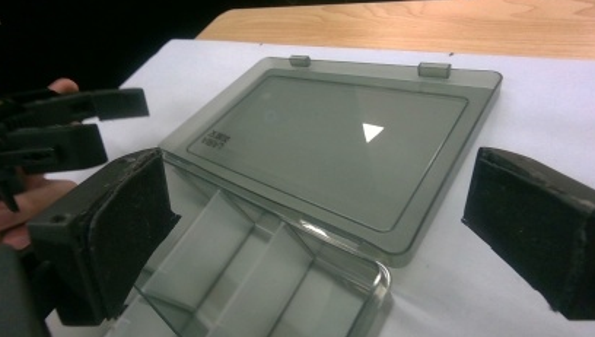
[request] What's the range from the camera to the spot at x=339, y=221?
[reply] Approximately 18.0 centimeters
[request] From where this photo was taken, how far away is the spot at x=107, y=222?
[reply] Approximately 6.4 centimeters
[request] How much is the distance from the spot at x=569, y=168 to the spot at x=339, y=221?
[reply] Approximately 11.4 centimeters
